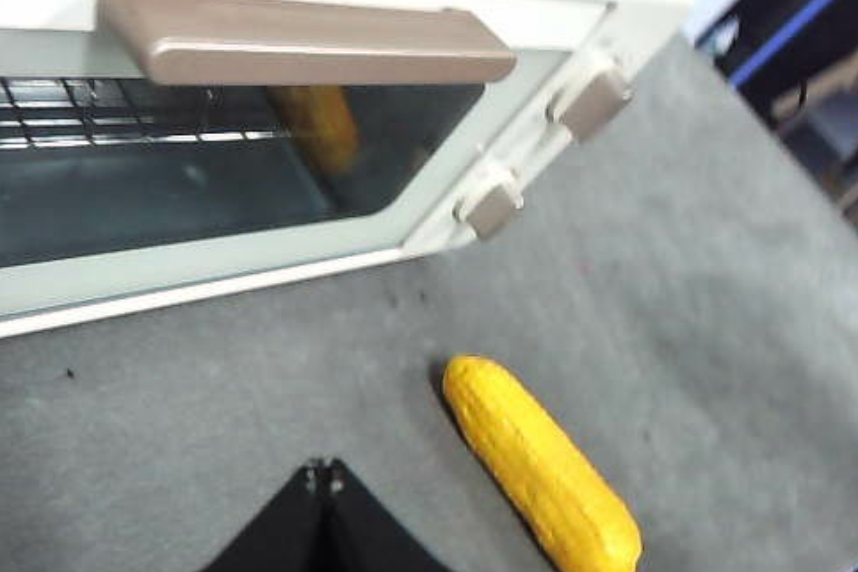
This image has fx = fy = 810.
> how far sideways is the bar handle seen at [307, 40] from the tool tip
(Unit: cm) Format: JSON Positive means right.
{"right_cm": -0.5}
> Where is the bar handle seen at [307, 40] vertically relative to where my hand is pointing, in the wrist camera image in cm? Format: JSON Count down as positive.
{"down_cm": -6.6}
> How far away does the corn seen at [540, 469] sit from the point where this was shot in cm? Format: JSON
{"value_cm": 40.2}
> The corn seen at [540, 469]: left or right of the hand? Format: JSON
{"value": "right"}
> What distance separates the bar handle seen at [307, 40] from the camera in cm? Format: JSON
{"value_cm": 21.3}
